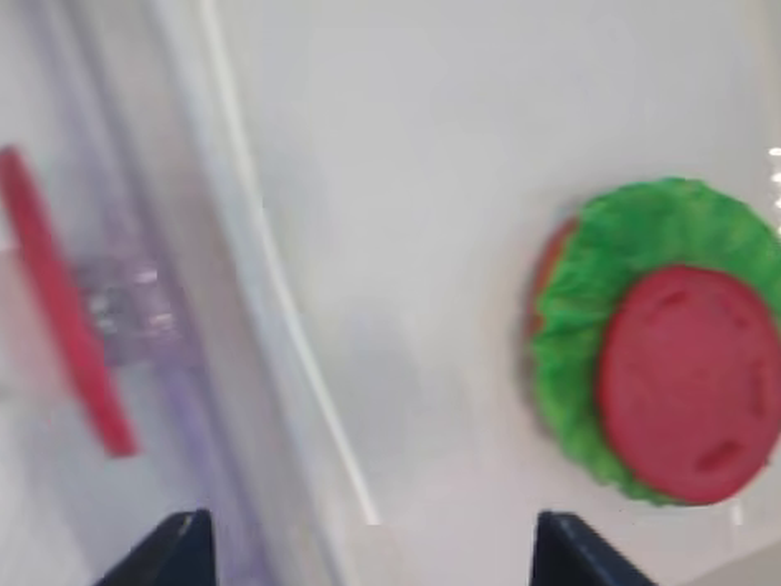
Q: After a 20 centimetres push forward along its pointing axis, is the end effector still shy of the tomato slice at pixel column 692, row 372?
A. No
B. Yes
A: A.
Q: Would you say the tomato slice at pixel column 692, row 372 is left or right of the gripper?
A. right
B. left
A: A.
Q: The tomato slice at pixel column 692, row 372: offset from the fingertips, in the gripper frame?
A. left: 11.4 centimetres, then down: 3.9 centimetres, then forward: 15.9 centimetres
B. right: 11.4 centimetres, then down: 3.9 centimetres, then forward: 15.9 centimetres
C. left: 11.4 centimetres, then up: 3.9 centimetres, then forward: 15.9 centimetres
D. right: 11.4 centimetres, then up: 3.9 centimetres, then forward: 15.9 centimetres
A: B.
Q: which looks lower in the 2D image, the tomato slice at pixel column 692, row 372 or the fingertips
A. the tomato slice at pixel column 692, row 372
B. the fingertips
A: B.
